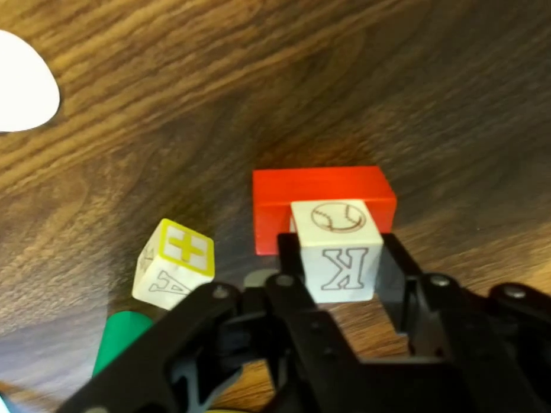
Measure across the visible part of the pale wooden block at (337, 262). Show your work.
True size ≈ 4.0 cm
Edge pixels: (334, 200), (340, 301)
Apparent size = √((340 − 334)² + (301 − 200)²) = 101 px
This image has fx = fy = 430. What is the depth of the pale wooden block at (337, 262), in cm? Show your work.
Distance = focal length × true size / apparent size = 430 × 4.0 / 101 = 17.0 cm
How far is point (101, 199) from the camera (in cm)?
20.7
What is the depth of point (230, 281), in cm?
24.6
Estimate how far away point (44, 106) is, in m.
0.169
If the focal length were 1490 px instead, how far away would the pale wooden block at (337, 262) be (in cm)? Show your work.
Distance = focal length × true size / apparent size = 1490 × 4.0 / 101 = 59.0 cm
